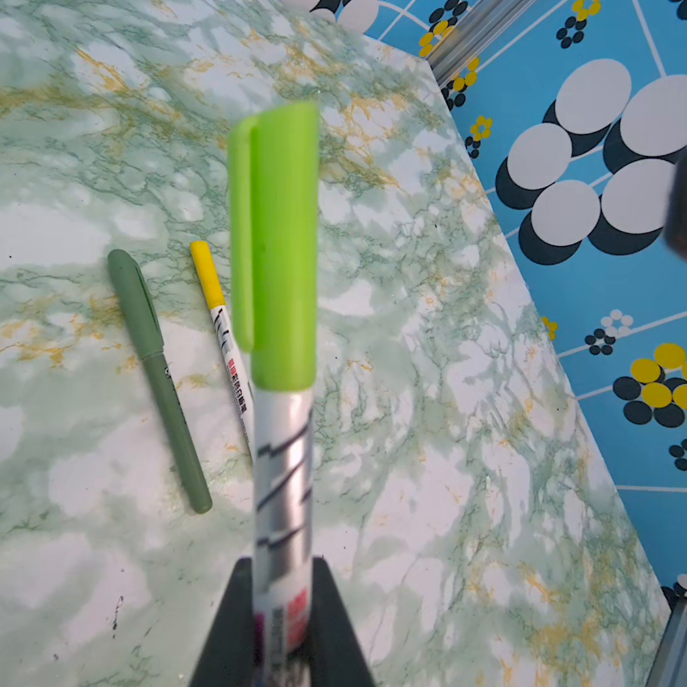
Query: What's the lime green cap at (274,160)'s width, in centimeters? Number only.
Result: 1.3
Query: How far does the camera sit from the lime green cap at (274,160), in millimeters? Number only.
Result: 63
